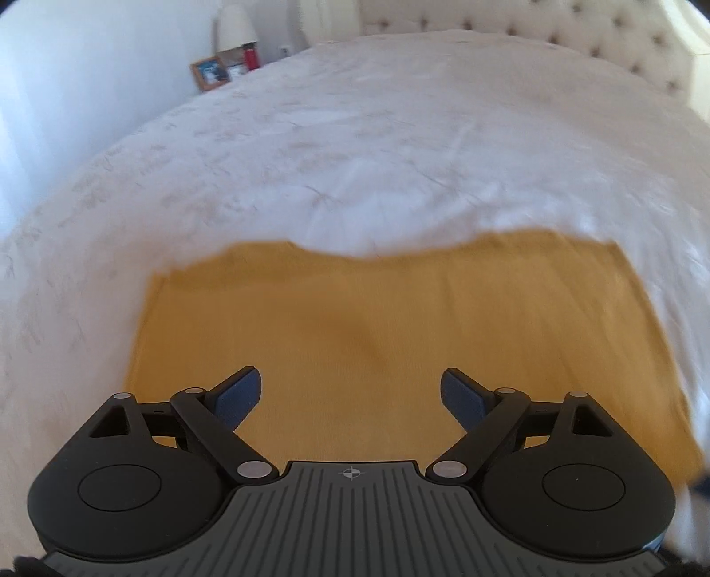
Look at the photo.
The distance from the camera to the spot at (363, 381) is 18.8 centimetres.
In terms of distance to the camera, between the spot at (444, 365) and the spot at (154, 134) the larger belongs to the spot at (154, 134).
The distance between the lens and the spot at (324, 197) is 31.6 centimetres.
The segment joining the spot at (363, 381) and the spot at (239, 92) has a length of 73.3 centimetres.
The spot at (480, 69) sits 61.9 centimetres from the camera.
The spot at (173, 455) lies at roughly 6.1 centimetres from the camera.
